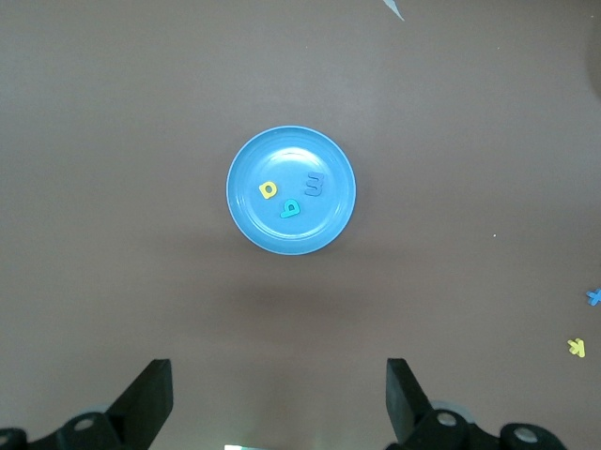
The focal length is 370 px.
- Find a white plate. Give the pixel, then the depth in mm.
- I'd need a view that shows the white plate, and this one doesn't.
